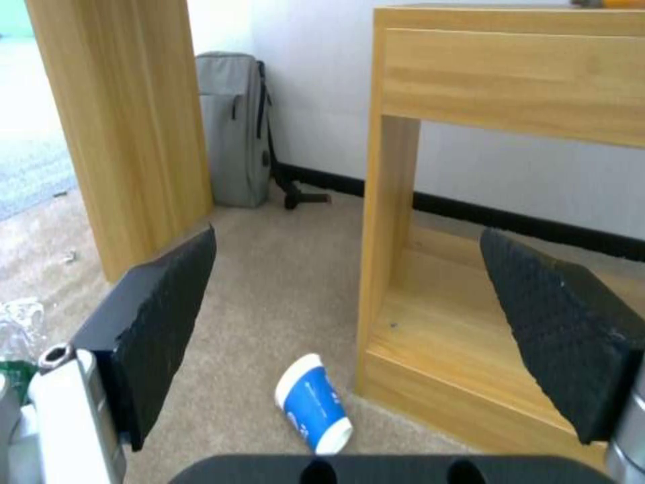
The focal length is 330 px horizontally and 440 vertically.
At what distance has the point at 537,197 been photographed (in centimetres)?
94.5

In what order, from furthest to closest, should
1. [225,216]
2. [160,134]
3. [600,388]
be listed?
[225,216]
[160,134]
[600,388]

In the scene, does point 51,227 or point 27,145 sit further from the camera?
point 27,145

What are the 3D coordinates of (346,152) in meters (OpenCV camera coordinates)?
(0.081, -0.235, 1.146)

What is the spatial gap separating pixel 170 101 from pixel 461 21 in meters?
0.823

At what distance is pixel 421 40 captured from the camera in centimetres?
35.9

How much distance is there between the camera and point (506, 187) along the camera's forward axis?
0.970 meters

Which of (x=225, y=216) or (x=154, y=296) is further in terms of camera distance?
(x=225, y=216)

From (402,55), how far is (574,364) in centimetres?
34.5

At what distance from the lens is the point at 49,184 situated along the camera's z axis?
1297mm

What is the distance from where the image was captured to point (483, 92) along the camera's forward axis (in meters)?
0.351

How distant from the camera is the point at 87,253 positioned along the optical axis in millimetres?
952

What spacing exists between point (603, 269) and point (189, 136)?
1198 millimetres

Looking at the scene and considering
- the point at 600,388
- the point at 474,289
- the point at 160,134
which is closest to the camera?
the point at 600,388

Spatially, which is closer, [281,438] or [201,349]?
[281,438]

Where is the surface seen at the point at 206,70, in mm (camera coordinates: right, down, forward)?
(-410, -449, 1140)

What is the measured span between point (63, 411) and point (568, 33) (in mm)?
411

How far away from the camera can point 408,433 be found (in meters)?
0.550

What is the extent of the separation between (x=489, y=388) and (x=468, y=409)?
0.040 m

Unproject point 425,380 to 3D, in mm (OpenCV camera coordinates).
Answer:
(164, 168, 520)

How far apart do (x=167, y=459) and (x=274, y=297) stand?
347 millimetres

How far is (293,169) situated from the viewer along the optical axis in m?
1.248

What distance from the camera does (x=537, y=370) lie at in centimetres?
9.4
